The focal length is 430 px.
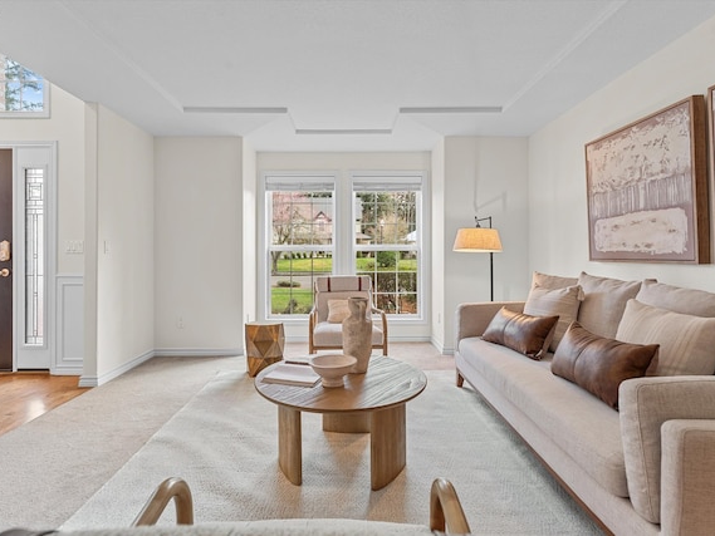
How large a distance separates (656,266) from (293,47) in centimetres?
276

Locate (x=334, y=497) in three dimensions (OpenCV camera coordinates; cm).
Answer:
(-10, 101, 190)

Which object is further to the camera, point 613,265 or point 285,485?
point 613,265

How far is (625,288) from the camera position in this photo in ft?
8.45

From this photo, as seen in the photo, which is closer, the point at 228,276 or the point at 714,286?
the point at 714,286

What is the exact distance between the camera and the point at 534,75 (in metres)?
3.33

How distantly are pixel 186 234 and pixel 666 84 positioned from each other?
431 cm

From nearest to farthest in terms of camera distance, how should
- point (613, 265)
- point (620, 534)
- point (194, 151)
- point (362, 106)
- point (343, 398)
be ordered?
point (620, 534), point (343, 398), point (613, 265), point (362, 106), point (194, 151)

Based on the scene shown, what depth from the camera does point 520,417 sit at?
2.20 meters

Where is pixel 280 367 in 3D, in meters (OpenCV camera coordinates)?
(-0.45, 0.58, 2.50)

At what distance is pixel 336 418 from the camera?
2.61 metres

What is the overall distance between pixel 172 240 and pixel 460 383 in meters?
3.30

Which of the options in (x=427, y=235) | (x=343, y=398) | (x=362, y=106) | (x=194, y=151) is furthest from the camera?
(x=427, y=235)

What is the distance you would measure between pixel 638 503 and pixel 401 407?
1.00 metres

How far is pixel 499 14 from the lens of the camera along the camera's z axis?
2.49 metres

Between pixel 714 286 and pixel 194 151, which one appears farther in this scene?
pixel 194 151

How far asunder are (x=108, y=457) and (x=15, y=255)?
2647 mm

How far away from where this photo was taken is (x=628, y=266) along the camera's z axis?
315 centimetres

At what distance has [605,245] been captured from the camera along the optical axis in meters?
3.34

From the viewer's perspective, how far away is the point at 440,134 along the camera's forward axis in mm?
4706

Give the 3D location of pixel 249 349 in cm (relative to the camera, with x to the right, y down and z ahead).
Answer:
(-98, 74, 387)

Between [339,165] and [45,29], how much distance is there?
11.2 feet

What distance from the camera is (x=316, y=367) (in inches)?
84.1
